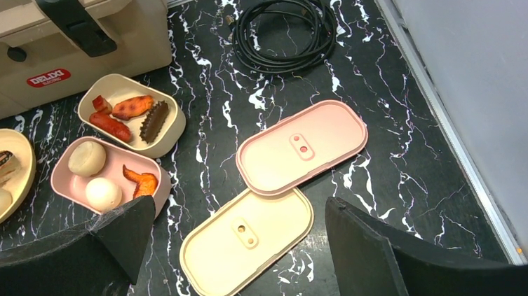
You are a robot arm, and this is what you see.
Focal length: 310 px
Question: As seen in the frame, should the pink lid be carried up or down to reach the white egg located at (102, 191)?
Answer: down

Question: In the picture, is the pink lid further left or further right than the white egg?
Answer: right

